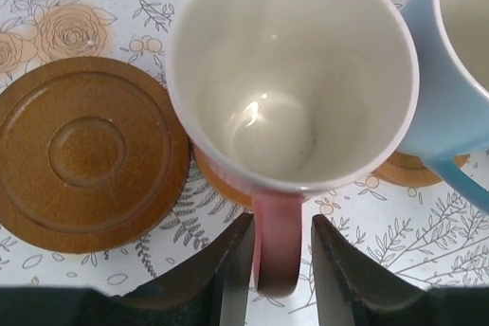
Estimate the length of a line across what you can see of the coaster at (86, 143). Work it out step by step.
Actual size ≈ 10.7 cm
Edges: (87, 58), (87, 251)
Apparent size = 251 − 58 = 193 px
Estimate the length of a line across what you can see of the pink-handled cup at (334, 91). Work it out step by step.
Actual size ≈ 7.5 cm
Edges: (204, 153), (415, 54)
Apparent size = √((415 − 204)² + (153 − 54)²) = 233 px
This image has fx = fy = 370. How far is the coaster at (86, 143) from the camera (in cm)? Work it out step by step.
Distance from the camera = focal length × actual size / apparent size = 370 × 10.7 / 193 = 20.5 cm
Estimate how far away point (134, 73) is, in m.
0.207
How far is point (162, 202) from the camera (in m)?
0.199
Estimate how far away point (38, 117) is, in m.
0.198
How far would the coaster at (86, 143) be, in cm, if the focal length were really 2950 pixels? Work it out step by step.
Distance from the camera = focal length × actual size / apparent size = 2950 × 10.7 / 193 = 163.5 cm
